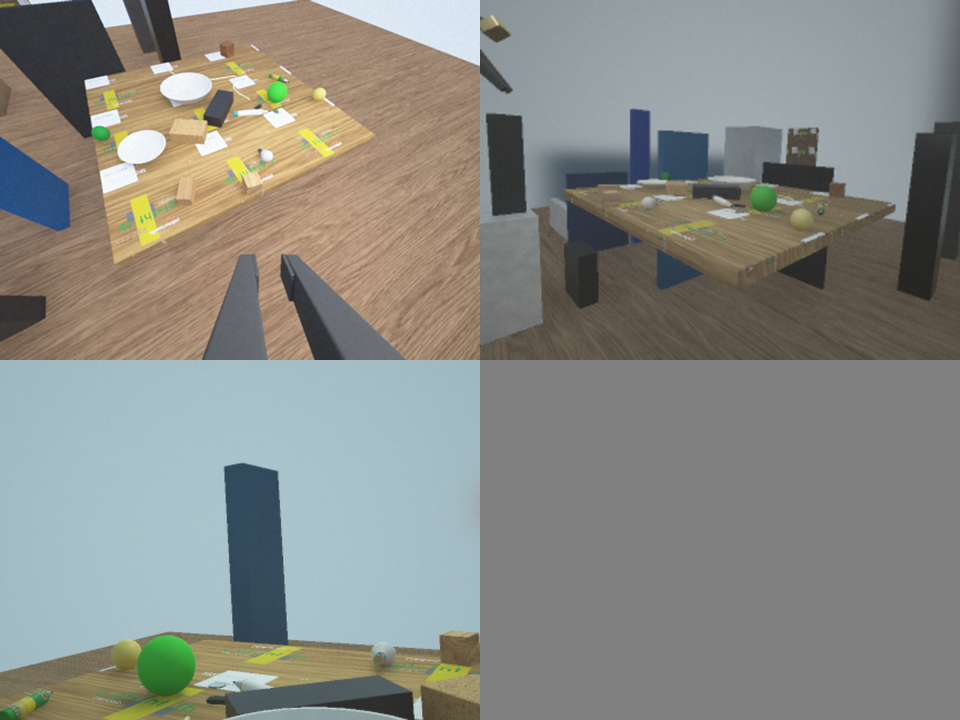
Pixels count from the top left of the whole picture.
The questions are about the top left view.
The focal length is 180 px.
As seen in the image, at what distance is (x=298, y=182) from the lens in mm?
1545

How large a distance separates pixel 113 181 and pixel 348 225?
4.813 feet

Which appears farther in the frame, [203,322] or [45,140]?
[45,140]

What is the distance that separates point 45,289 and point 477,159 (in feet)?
11.824

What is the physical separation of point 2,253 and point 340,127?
2083mm

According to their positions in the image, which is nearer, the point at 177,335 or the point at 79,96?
the point at 177,335

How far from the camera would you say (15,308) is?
882 mm

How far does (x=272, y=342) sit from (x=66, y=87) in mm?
2269

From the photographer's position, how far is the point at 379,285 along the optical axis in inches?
44.39

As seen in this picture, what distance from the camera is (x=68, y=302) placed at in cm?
104.6

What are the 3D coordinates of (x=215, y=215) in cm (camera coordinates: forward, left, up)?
(41.1, 5.7, -8.1)

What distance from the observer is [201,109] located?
2.017 ft

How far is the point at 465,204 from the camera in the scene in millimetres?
1458

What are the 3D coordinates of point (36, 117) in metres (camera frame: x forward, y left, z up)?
(1.935, 2.181, 0.671)

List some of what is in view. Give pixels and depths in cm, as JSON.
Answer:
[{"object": "bulb", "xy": [265, 155], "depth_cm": 47.0}, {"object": "ball", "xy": [100, 133], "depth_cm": 49.4}, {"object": "box", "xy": [189, 131], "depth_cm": 50.3}, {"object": "bowl", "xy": [142, 147], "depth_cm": 50.9}, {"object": "marker", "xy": [250, 113], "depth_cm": 59.0}, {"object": "block", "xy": [251, 183], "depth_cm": 41.1}]

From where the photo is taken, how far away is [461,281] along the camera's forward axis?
1.149 meters

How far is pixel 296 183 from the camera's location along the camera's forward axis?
60.49 inches

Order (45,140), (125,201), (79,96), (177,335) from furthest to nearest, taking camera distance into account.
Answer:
(45,140)
(79,96)
(177,335)
(125,201)
